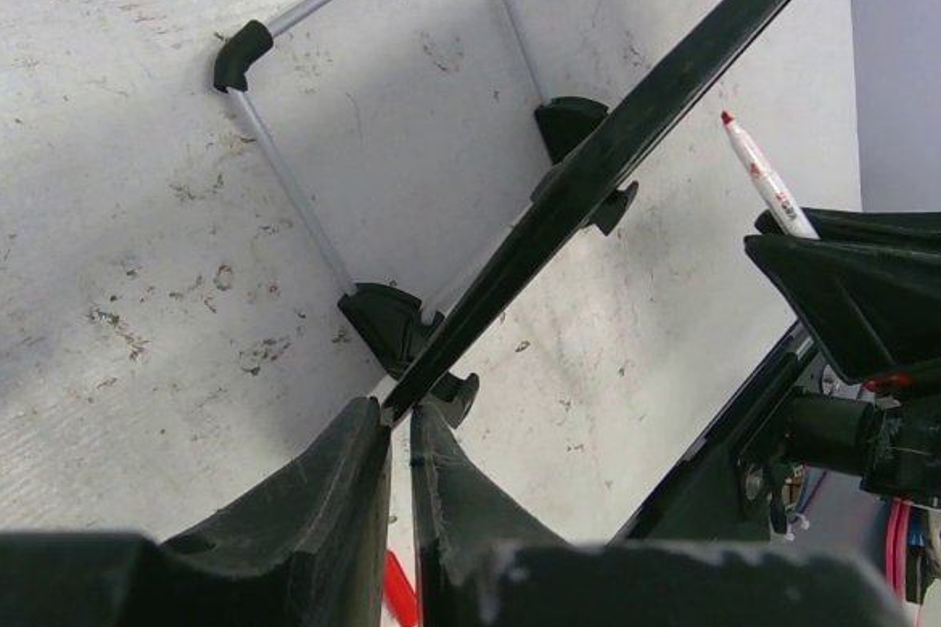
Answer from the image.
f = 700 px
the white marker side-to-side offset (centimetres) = right: 15.3
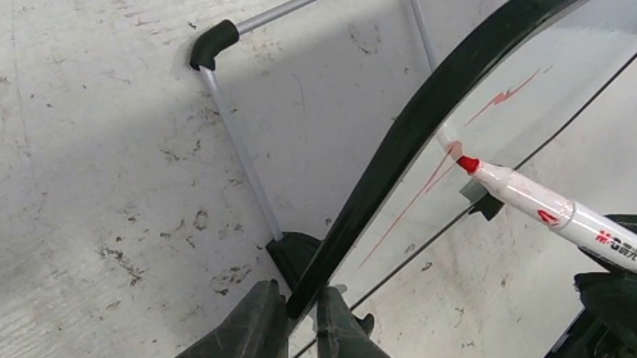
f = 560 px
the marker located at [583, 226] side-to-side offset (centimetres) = right: 7.3
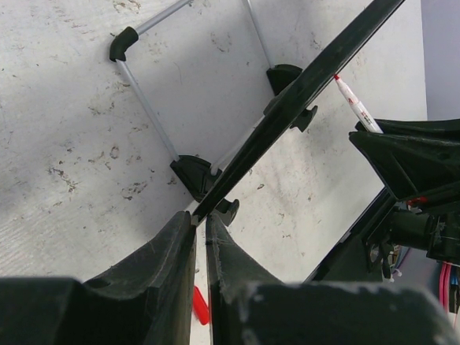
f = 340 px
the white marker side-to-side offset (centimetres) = right: 14.0
